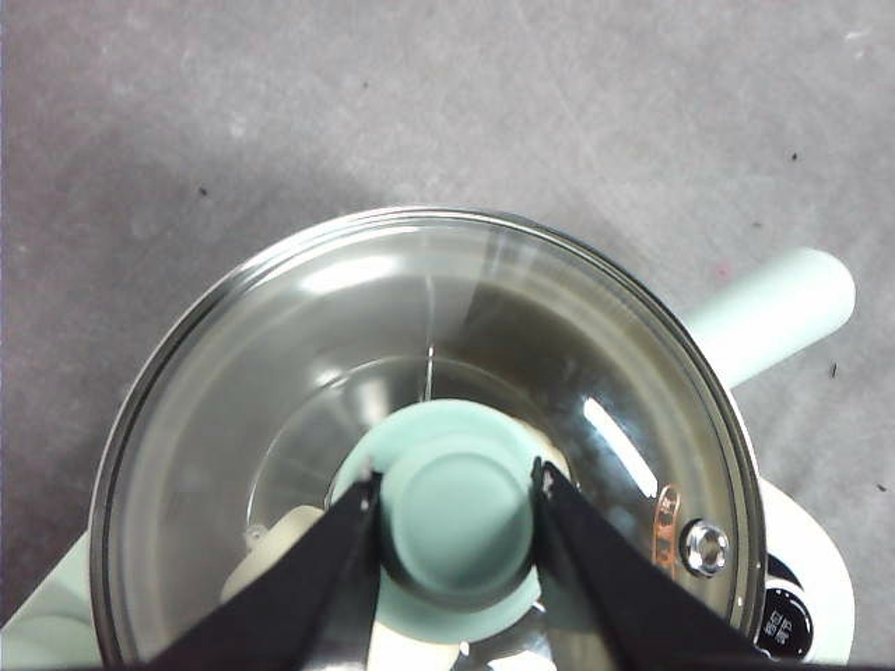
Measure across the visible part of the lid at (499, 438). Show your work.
Real size: about 15.1 cm
Endpoints: (113, 431), (747, 444)
Size in the image = sqrt((747 - 113)^2 + (444 - 431)^2) = 634 px
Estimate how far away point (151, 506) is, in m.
0.147
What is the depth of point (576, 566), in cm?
8.8
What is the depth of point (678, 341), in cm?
16.6
